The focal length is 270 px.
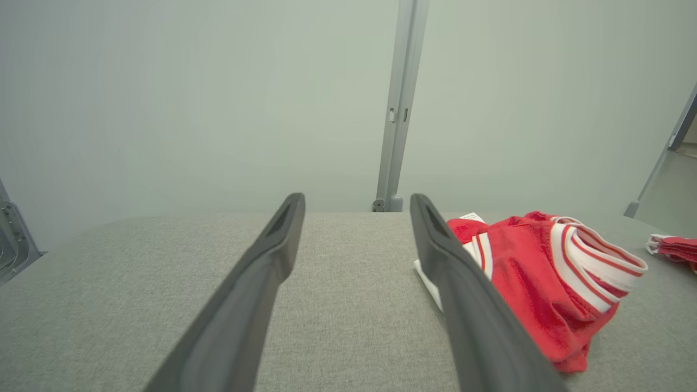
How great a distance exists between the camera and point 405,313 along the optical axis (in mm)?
268

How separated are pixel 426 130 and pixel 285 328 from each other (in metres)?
0.64

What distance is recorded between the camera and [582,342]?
202mm

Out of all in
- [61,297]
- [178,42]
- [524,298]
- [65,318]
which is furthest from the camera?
[178,42]

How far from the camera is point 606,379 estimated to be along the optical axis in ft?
0.71

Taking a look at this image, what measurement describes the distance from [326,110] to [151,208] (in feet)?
1.78

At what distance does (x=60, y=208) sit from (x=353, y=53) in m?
0.86

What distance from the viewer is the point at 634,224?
51.2 cm

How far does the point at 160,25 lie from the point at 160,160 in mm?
309

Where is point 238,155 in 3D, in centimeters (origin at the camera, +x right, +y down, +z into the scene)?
(-28.4, -8.2, 69.0)

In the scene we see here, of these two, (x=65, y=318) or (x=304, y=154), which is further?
(x=304, y=154)

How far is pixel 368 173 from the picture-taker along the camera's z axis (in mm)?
765

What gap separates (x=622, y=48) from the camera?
28.02 inches

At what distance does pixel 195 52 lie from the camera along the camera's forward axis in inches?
22.85

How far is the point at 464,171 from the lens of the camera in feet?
2.67

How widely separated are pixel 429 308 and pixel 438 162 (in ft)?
1.91

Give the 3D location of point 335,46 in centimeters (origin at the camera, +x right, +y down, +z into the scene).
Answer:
(-3.1, -32.9, 61.8)

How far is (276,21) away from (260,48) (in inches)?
2.69

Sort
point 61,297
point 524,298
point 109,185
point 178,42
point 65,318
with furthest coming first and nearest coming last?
point 109,185
point 178,42
point 61,297
point 65,318
point 524,298

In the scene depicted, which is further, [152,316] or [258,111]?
[258,111]

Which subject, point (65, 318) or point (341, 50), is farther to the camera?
point (341, 50)

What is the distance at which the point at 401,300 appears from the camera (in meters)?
0.28

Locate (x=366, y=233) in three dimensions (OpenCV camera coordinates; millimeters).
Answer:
(27, 70, 399)
